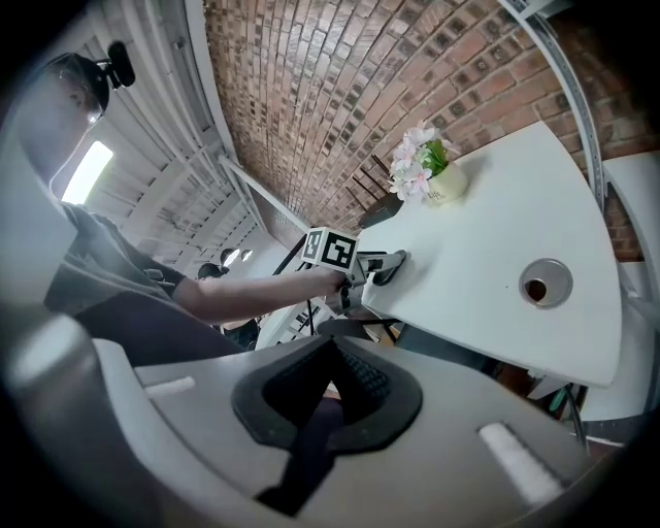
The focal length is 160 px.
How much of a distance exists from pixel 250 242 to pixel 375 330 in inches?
166.34

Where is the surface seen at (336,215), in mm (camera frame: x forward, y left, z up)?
(1419, -24, 410)

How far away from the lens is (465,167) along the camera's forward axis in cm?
34.7

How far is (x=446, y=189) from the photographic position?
0.309m

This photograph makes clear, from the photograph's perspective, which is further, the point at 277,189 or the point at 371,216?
the point at 277,189

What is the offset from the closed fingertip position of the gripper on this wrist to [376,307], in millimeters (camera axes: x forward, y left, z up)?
(214, -99, -52)

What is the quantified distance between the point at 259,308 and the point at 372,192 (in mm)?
870

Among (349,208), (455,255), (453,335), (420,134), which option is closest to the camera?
(453,335)

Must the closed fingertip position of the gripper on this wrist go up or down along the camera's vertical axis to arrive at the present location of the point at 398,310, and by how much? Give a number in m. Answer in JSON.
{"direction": "down", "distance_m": 0.042}

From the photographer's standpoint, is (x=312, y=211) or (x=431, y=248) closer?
(x=431, y=248)

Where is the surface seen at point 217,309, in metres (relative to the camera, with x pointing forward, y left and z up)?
(0.230, 0.207, -0.090)

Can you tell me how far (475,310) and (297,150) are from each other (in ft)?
4.032

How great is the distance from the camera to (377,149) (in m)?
0.611

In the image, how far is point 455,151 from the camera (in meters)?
0.243

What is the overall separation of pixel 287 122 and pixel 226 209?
10.943 feet

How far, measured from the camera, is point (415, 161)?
0.268m

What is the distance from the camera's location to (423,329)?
0.677ft

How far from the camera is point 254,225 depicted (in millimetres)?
4212

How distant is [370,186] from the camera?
2.777ft

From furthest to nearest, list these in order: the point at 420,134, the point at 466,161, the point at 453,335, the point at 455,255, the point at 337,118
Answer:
1. the point at 337,118
2. the point at 466,161
3. the point at 420,134
4. the point at 455,255
5. the point at 453,335

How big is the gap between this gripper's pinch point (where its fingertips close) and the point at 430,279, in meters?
0.224

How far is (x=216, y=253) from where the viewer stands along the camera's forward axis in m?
3.807

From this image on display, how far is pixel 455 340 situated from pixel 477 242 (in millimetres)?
161

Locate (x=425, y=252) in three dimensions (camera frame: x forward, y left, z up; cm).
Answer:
(30.3, -19.4, 1.4)

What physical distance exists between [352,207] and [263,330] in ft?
3.862

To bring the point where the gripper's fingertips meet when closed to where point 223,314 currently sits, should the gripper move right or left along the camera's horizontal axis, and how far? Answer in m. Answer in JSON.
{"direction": "left", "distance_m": 0.191}
